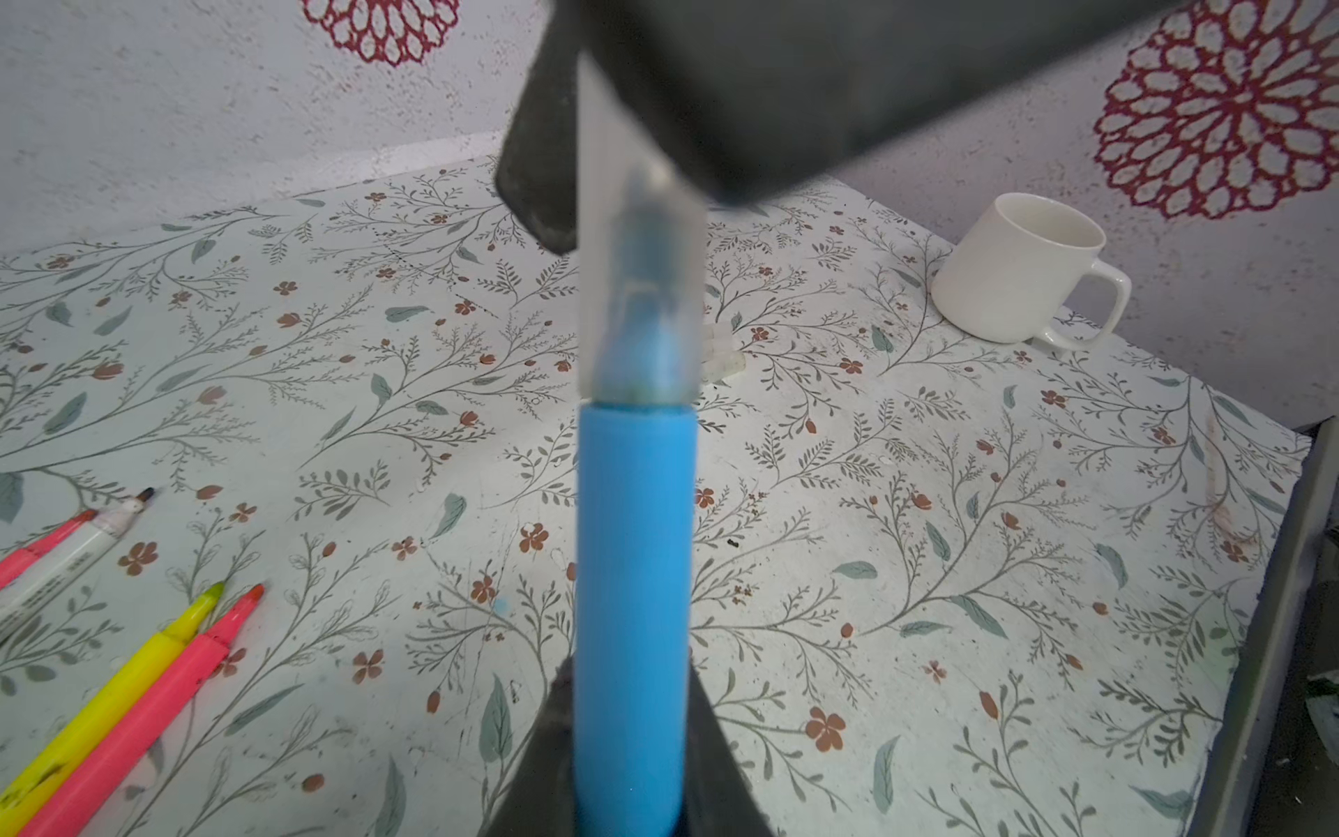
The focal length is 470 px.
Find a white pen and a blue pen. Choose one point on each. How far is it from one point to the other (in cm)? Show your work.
White pen: at (109, 527), depth ≈ 23.6 cm
Blue pen: at (634, 455), depth ≈ 5.3 cm
Gap across the image ≈ 26.8 cm
Depth gap = 23.6 − 5.3 = 18.3 cm
Total distance = √(gap across the image² + depth gap²) = √(26.8² + 18.3²) = 32.5 cm
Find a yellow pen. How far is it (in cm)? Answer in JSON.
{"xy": [86, 730], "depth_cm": 18.6}
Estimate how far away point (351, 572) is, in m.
0.245
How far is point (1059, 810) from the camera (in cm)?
20.9
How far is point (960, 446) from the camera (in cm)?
33.6
